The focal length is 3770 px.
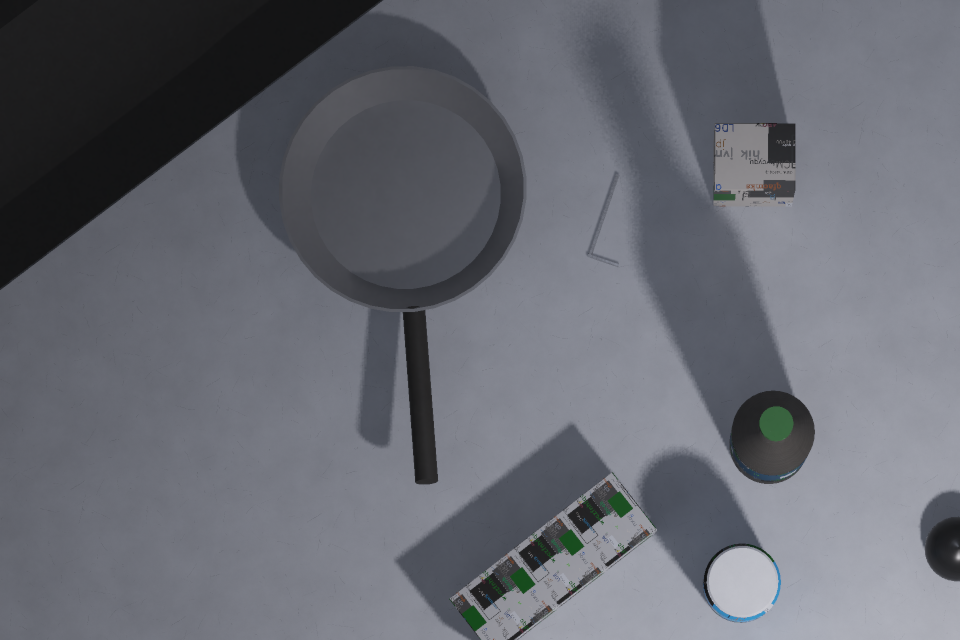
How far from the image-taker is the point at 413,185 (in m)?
3.67

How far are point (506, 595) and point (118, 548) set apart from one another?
0.39 metres

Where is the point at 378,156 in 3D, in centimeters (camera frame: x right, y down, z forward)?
(-9.9, -16.0, 368.0)

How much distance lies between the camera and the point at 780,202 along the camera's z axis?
3.63 metres

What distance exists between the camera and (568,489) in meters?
3.64

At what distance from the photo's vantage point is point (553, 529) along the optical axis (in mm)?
3570

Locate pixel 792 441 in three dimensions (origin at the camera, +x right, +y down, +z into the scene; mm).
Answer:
(283, 110, 3408)

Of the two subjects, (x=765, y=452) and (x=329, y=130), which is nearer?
(x=765, y=452)

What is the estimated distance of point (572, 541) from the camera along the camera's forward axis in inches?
140.47

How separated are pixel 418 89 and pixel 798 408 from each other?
1.707ft

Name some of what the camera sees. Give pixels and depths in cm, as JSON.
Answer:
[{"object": "box", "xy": [754, 164], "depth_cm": 354.4}, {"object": "bottle", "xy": [771, 437], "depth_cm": 333.6}]

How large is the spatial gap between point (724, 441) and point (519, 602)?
0.852ft

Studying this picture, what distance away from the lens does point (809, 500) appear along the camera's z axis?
362.9cm

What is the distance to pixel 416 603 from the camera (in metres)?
3.64

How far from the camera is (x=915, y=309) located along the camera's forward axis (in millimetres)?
3641

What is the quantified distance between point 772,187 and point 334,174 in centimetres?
44.0
